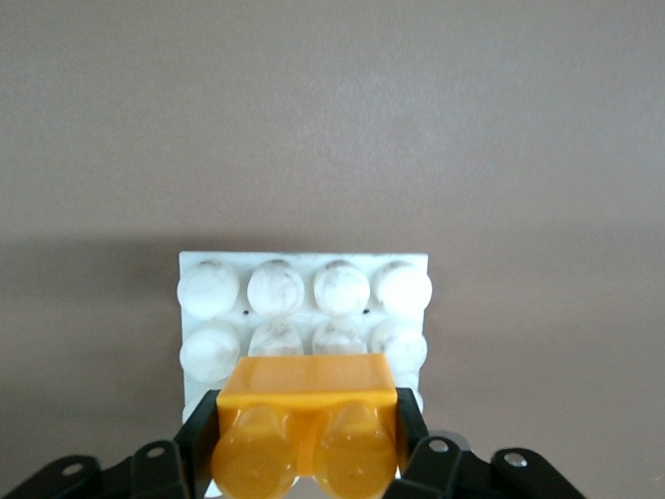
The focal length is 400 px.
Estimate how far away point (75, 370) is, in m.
0.203
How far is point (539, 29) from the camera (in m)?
0.204
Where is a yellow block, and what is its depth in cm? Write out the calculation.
Position in the image: (313, 415)
Edges: (220, 426), (394, 426)
Size in the image = 394 - 220 = 174 px
Real size ≈ 5.8 cm
Distance from the camera = focal length × real size / size in the image = 400 × 5.8 / 174 = 13.3 cm
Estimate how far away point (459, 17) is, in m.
0.198
